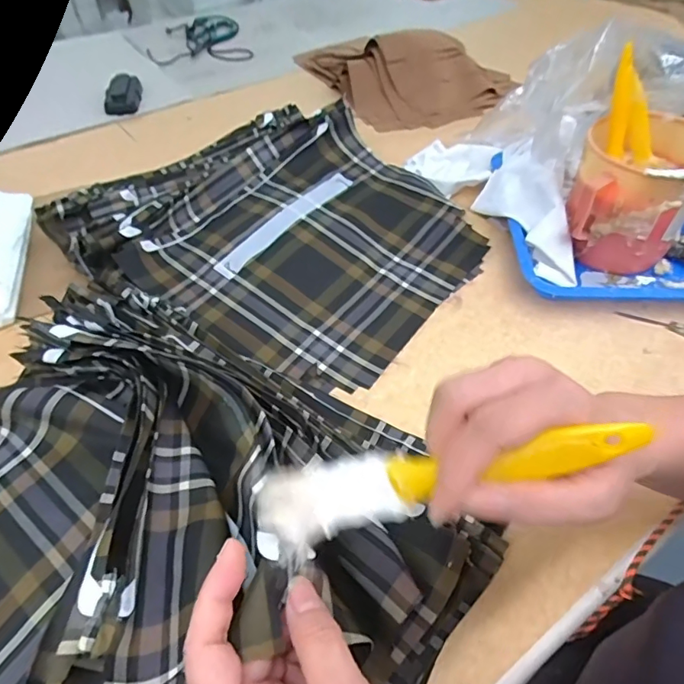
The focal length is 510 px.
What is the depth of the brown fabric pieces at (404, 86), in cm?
82.2
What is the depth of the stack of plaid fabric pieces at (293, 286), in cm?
56.5
